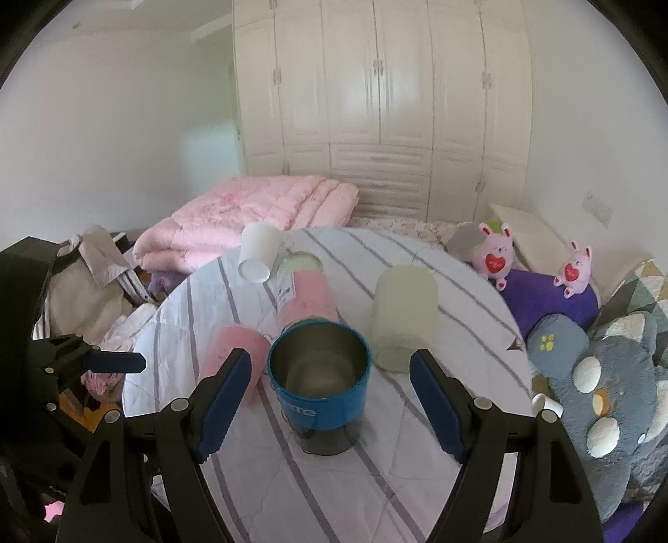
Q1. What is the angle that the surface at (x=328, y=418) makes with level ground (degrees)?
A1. 87

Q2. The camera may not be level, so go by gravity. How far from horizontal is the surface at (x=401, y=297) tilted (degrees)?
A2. 13

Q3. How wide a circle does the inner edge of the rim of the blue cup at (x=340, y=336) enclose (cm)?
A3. 6.0

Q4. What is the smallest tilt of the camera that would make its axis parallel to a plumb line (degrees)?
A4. 56

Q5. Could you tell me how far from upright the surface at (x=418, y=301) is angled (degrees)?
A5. 76

